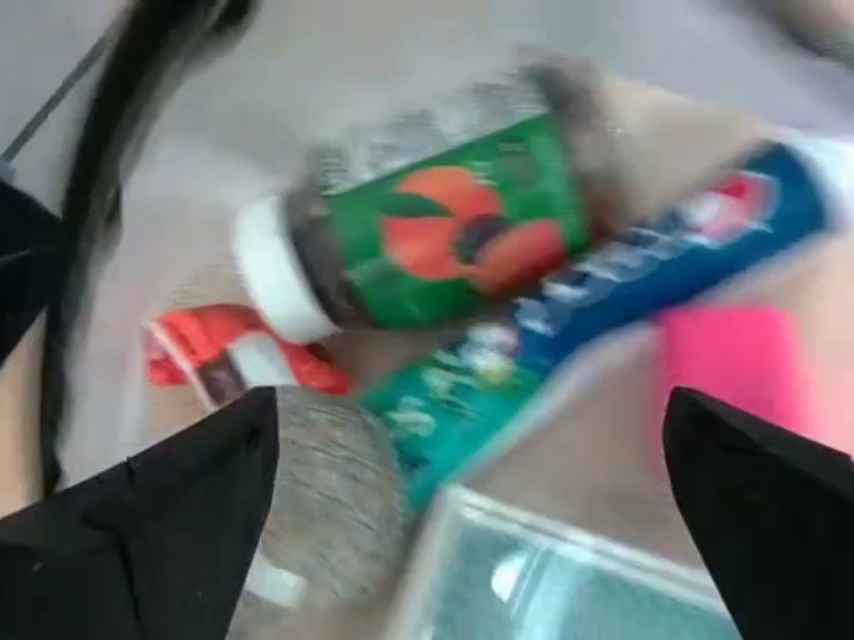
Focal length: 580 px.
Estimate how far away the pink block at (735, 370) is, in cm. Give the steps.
True size ≈ 3.9 cm
Edges: (665, 374), (800, 367)
Size in pixels = √((800 - 665)² + (374 - 367)²) = 135 px
Distance = focal length · true size / size in pixels = 580 · 3.9 / 135 = 16.8 cm
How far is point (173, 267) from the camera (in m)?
0.27
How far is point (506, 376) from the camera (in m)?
0.18
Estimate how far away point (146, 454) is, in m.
0.08
